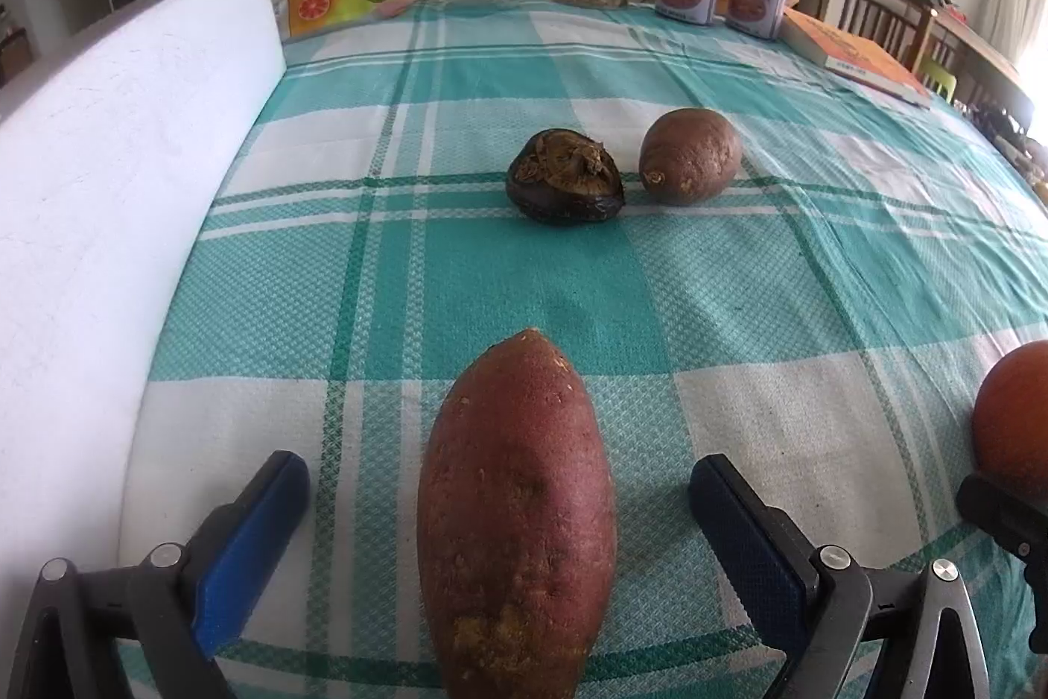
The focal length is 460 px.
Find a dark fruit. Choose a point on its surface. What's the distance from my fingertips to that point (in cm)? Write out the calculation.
Where the fingertips would meet: pixel (495, 448), depth ≈ 13.1 cm
Dark fruit: pixel (565, 185), depth ≈ 15.2 cm
Ahead = object depth − fingertip depth = 15.2 − 13.1 = 2.1 cm
Right of the fingertips ≈ 2.4 cm
Down from the fingertips ≈ -8.4 cm
Total distance = √(ahead² + right² + down²) = √(2.1² + 2.4² + (-8.4)²) = 9.0 cm
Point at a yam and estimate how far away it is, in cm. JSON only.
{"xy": [517, 573], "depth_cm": 6.8}
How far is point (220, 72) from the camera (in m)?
0.181
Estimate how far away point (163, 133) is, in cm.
13.8
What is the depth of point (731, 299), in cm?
14.5
